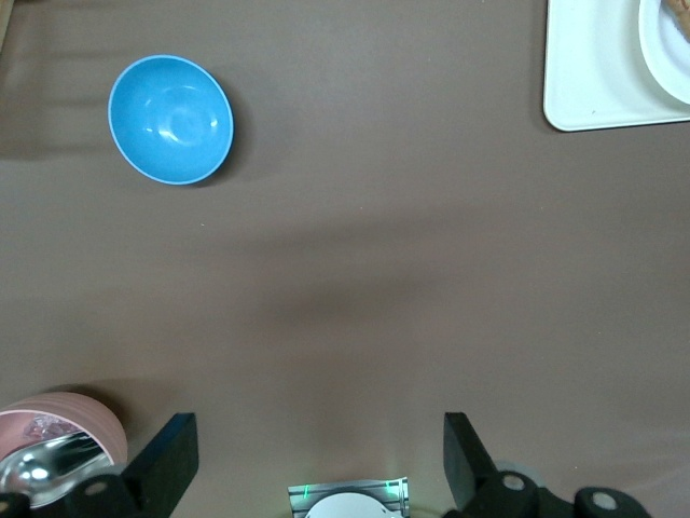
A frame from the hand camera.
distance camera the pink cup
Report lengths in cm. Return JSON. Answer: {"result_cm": 57.4}
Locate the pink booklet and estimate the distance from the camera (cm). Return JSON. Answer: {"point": null, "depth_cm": null}
